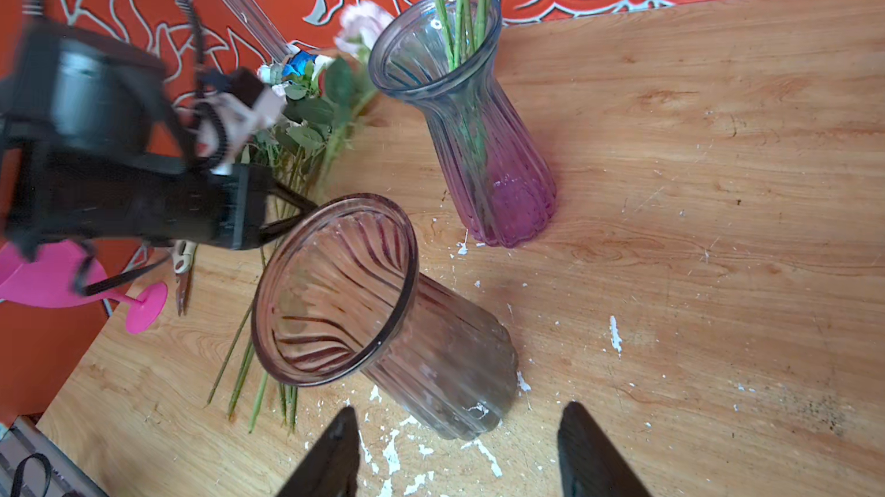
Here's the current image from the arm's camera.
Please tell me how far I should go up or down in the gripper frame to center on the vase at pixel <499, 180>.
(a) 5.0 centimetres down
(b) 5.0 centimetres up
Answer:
(a) 5.0 centimetres down
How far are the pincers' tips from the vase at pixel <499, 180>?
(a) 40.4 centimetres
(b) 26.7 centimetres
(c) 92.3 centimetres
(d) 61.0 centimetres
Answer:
(b) 26.7 centimetres
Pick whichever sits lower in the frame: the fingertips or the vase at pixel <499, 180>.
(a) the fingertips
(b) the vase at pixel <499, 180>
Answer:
(a) the fingertips
